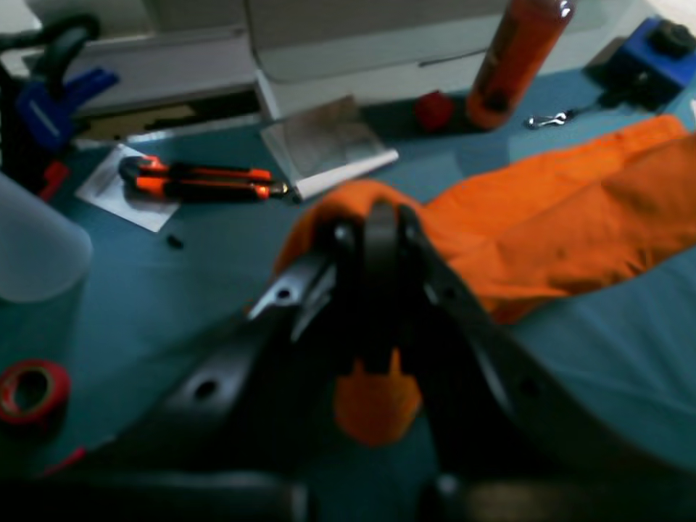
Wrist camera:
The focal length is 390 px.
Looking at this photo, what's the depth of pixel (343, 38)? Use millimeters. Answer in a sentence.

In this image, the depth of pixel (343, 38) is roughly 503 millimeters.

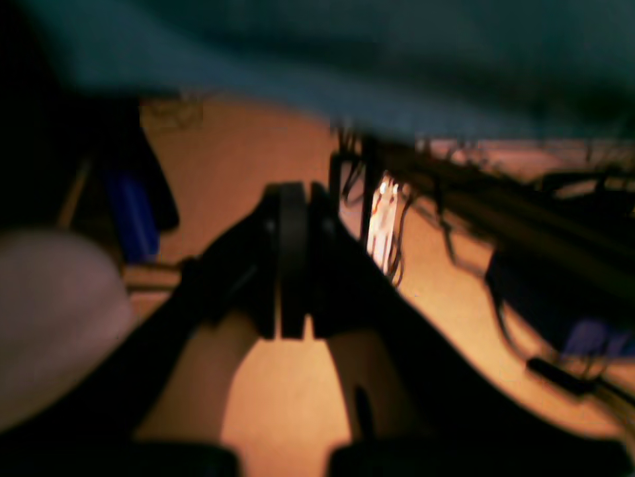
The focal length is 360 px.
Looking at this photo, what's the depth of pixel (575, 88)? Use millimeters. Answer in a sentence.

In this image, the depth of pixel (575, 88) is roughly 145 millimeters.

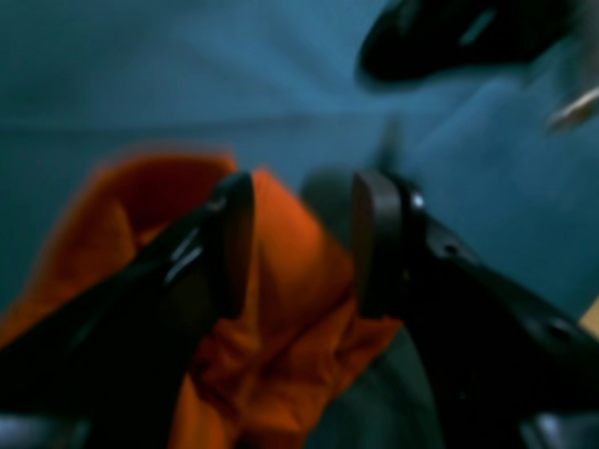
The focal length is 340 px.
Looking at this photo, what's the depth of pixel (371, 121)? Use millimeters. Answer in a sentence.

In this image, the depth of pixel (371, 121) is roughly 250 millimeters.

